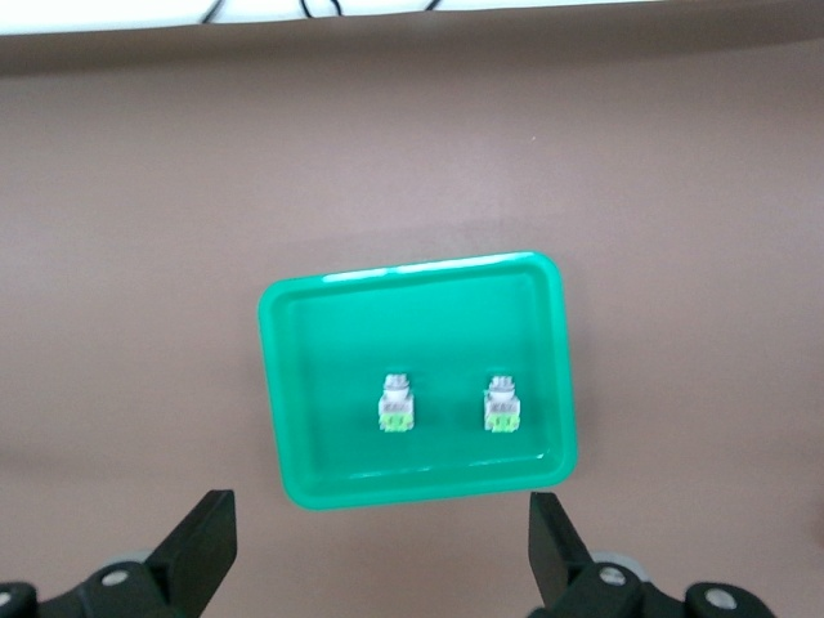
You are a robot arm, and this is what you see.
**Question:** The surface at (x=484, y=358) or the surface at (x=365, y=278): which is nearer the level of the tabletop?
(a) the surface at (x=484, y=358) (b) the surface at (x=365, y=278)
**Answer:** a

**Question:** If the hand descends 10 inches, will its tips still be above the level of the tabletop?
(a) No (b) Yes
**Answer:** b

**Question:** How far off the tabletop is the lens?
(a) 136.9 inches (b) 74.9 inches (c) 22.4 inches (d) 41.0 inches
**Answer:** c

